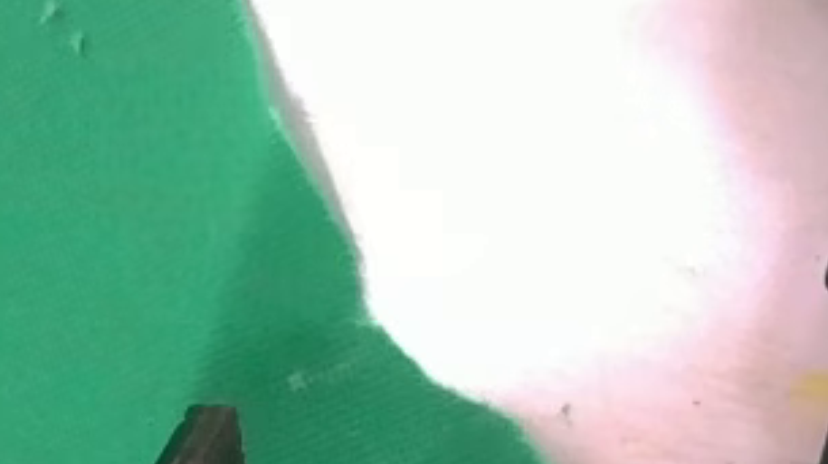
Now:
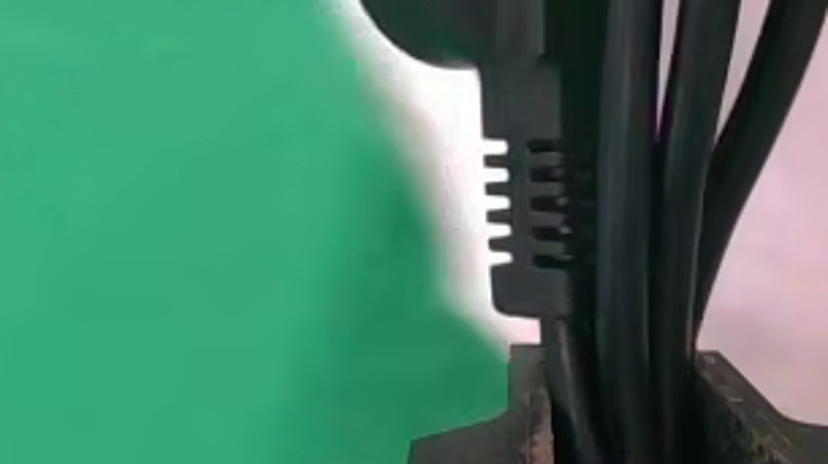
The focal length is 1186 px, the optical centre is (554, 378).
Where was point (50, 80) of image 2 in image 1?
out of view
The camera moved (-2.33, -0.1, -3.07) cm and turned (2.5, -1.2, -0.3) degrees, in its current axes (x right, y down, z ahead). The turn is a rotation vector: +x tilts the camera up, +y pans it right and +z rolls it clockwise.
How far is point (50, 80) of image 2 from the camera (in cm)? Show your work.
In image 1: out of view, so can't triangulate
Estimated depth: about 21.7 cm
